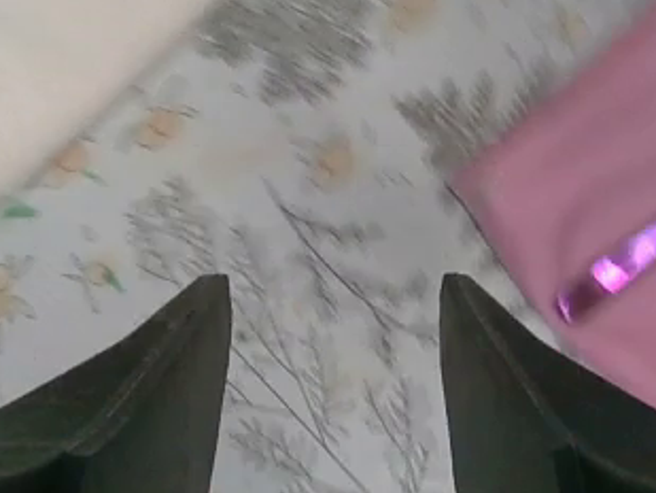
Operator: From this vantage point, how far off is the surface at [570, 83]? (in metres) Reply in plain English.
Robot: From the lens, the surface at [570, 83] is about 0.262 metres away.
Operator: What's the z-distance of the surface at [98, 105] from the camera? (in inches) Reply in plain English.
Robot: The camera is separated from the surface at [98, 105] by 10.9 inches.
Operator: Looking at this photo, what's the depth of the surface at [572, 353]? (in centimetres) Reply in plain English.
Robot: Relative to the camera, the surface at [572, 353] sits at a depth of 28.0 centimetres.
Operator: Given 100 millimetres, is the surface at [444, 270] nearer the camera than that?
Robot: no
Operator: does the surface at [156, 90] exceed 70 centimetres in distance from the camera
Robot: no
